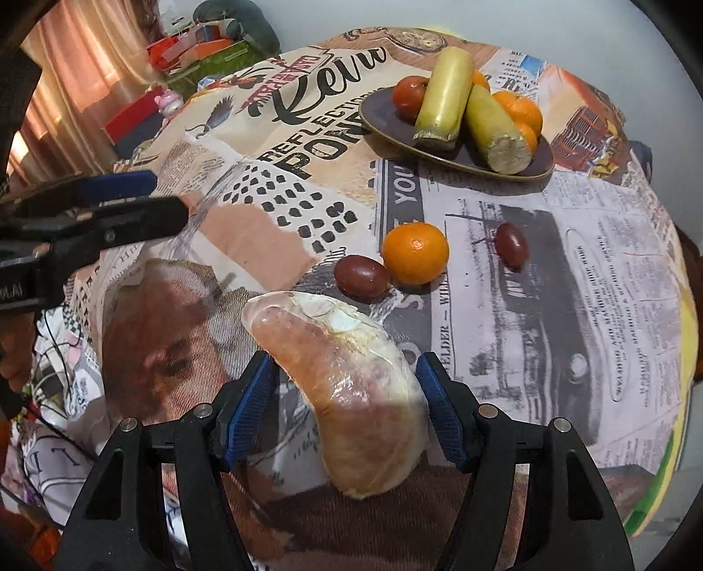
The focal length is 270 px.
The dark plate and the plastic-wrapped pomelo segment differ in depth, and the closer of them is the plastic-wrapped pomelo segment.
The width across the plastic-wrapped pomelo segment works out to 42 mm.
